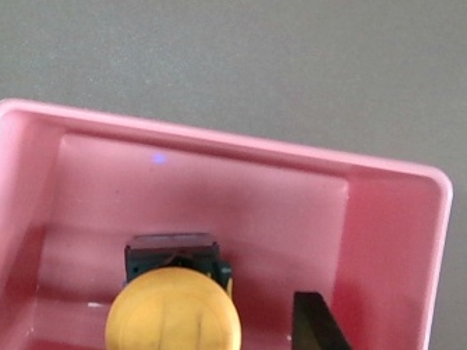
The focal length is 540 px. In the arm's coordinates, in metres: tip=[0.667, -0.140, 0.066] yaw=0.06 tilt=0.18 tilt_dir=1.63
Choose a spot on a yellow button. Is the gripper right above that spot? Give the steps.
Yellow button: pixel (173, 322)
Going straight down, the gripper lands at: (139, 304)
Gap right in the image ~ 0.010 m
Gap up in the image ~ -0.002 m
Image right, in the arm's axes = (cos(yaw), sin(yaw)) = (cos(0.06), sin(0.06)) = (0.998, 0.060)
Image up, in the arm's axes = (-sin(yaw), cos(yaw)) = (-0.060, 0.998)
Move = gap right * image right + gap up * image up = 0.010 * (0.998, 0.060) + (-0.002) * (-0.060, 0.998) = (0.010, -0.001) m
Goal = tip + move = (0.667, -0.140) + (0.010, -0.001) = (0.677, -0.141) m
Length of the move = sqrt(0.010**2 + (-0.001)**2) = 0.010 m
Lined up (within 0.02 m)? 0.010 < 0.02, so yes
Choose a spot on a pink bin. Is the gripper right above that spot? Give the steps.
Pink bin: pixel (343, 225)
Going straight down, the gripper lands at: (139, 304)
Gap right in the image ~ 0.085 m
Gap up in the image ~ 0.012 m
Image right, in the arm's axes = (cos(yaw), sin(yaw)) = (cos(0.06), sin(0.06)) = (0.998, 0.060)
Image up, in the arm's axes = (-sin(yaw), cos(yaw)) = (-0.060, 0.998)
Move = gap right * image right + gap up * image up = 0.085 * (0.998, 0.060) + 0.012 * (-0.060, 0.998) = (0.084, 0.017) m
Goal = tip + move = (0.667, -0.140) + (0.084, 0.017) = (0.751, -0.123) m
Length of the move = sqrt(0.084**2 + 0.017**2) = 0.086 m
Lined up (within 0.02 m)? 0.086 >= 0.02, so no
